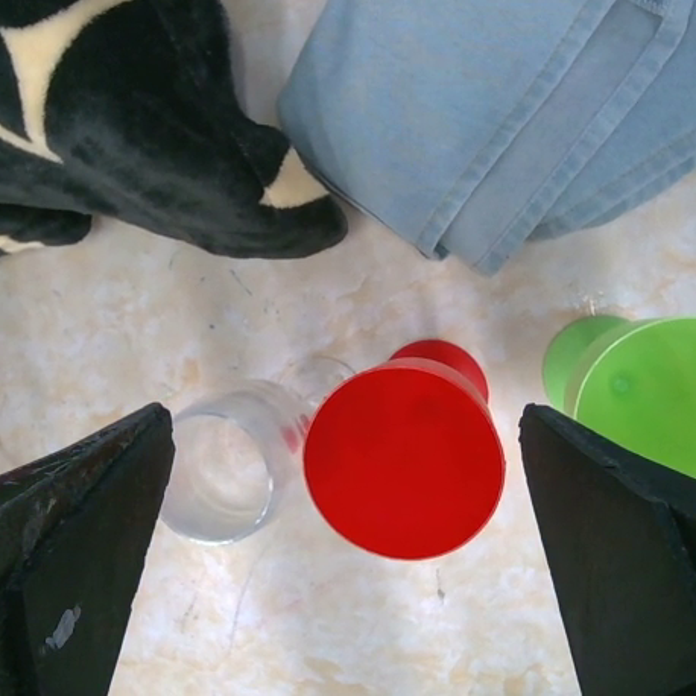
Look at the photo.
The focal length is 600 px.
Would the horizontal pixel coordinate of the centre be larger than that of the blue cloth at column 494, row 110?
no
To set a cup down as far from the blue cloth at column 494, row 110 as possible, which side of the image should it go on, right or left?
left
